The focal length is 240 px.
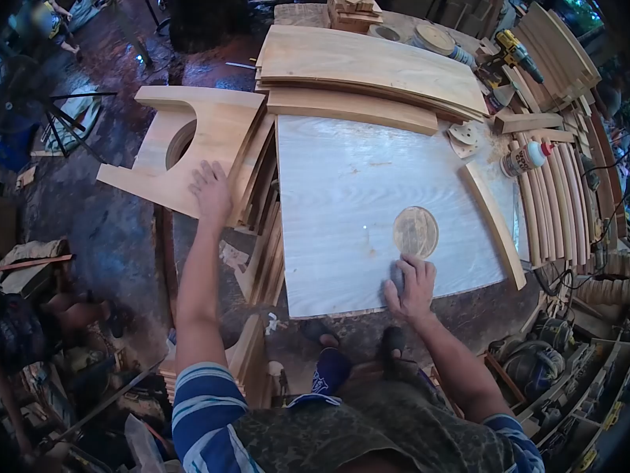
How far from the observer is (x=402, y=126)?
501 mm

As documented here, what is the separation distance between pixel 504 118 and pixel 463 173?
11.30 inches

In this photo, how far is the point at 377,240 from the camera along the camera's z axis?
0.490m

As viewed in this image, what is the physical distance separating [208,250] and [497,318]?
192.4cm

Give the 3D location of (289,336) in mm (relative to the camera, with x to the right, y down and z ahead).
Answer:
(-136, 547, 1249)

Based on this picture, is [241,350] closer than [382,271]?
No

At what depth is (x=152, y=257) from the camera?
1217 millimetres

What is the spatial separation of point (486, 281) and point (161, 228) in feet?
5.490

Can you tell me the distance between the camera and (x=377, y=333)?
4.081ft

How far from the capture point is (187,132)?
29.19 inches

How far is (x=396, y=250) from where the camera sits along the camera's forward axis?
0.492 meters

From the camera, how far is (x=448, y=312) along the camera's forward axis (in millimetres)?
1298

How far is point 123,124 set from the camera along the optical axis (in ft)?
4.467

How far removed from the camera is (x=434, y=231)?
0.505 m

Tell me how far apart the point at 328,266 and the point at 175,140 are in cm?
69.9

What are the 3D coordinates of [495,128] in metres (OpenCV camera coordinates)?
(0.560, -0.328, 0.539)

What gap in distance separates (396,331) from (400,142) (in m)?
0.986

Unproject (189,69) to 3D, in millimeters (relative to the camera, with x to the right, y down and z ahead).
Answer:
(-1011, -1340, 1410)

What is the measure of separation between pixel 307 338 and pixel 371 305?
84.1cm
